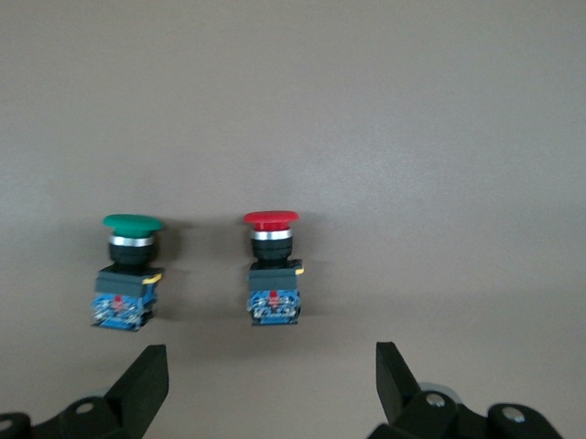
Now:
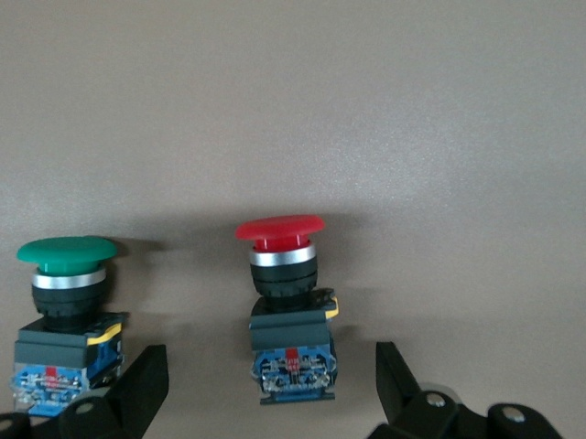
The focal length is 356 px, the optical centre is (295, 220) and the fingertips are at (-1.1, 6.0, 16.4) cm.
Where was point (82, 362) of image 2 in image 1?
[140, 293]
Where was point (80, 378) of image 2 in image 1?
[137, 304]
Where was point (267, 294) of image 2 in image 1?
[261, 257]
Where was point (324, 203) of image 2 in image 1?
[299, 204]
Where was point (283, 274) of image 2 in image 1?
[271, 245]
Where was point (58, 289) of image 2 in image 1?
[126, 246]
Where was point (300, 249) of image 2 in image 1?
[283, 231]
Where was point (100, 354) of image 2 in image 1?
[147, 292]
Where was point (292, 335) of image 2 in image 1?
[274, 283]
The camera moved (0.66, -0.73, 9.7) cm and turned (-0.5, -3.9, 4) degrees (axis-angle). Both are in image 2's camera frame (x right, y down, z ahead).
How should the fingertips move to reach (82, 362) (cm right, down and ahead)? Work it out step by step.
Same point in image 1: (140, 293)
Lens distortion: small
Corrected for the turn = (140, 293) rotated by (0.5, 3.9, -4) degrees = (173, 297)
Shift in x = 173 - 82 = 91 px
Pixels from centre = 173 - 295 = -122 px
Depth = (focal length * move right - pixels from centre * move ahead) / shift = (356 * 0.66 - (-122) * 9.7) / 91 = (234.96 - (-1183.4)) / 91 = 1418.36 / 91 = 15.6 cm
Right of the camera = (x - centre x) * depth / focal length = (82 - 295) * 15.6 / 356 = -9.3 cm
Down from the camera = (y - centre y) * depth / focal length = (362 - 220) * 15.6 / 356 = 6.2 cm
Offset = (right, down, depth) - fingertips = (-9.3, 6.2, 15.6) - (-1.1, 6.0, 16.4) = (-8.2, 0.2, -0.8) cm
Between the fingers? no
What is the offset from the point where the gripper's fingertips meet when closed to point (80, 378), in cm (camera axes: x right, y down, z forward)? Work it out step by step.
Same point in image 1: (137, 304)
Lens distortion: small
Corrected for the turn = (137, 304) rotated by (0.5, 3.9, -4) degrees = (171, 308)
Shift in x = 171 - 80 = 91 px
Pixels from centre = 171 - 295 = -124 px
Depth = (focal length * move right - pixels from centre * move ahead) / shift = (356 * 0.66 - (-124) * 9.7) / 91 = (234.96 - (-1202.8)) / 91 = 1437.76 / 91 = 15.8 cm
Right of the camera ≈ -9.7 cm
Down from the camera ≈ 7.1 cm
Offset = (right, down, depth) - fingertips = (-9.7, 7.1, 15.8) - (-1.1, 6.0, 16.4) = (-8.6, 1.1, -0.6) cm
Between the fingers? no
